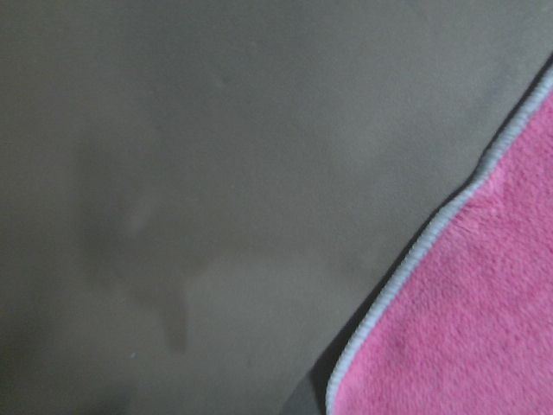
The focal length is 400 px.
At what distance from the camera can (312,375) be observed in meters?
0.181

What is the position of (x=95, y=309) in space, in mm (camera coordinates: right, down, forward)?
(-82, 45, 183)

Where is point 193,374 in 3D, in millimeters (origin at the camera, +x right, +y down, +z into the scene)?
(-38, 75, 183)

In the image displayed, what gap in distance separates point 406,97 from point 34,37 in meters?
0.163

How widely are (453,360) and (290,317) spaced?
73 mm

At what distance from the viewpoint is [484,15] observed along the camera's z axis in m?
0.167

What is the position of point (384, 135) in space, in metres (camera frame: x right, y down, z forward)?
(0.046, -0.032, 0.172)

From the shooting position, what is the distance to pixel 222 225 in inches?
6.99

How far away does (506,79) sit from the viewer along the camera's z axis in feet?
0.553

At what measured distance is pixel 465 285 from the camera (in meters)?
0.173

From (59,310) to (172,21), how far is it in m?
0.139

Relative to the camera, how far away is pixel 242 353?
0.182 metres

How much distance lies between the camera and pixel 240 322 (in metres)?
0.181

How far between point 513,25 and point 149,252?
0.602 feet

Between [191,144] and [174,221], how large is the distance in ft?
0.114

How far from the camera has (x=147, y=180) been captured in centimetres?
17.7

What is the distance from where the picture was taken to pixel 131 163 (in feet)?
0.580

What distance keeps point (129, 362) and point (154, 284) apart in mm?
39
